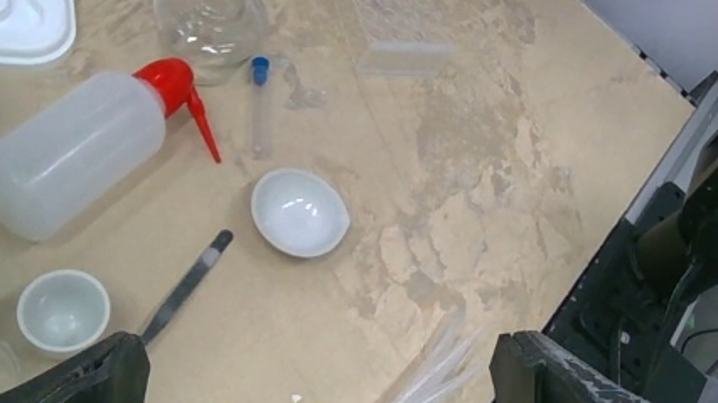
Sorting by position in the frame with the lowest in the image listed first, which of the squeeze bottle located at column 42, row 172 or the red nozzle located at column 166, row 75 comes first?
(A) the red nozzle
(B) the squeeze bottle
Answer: B
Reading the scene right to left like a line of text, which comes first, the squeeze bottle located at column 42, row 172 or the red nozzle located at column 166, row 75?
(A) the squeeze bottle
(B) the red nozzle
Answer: B
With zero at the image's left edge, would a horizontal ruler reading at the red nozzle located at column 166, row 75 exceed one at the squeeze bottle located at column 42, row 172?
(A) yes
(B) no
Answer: A
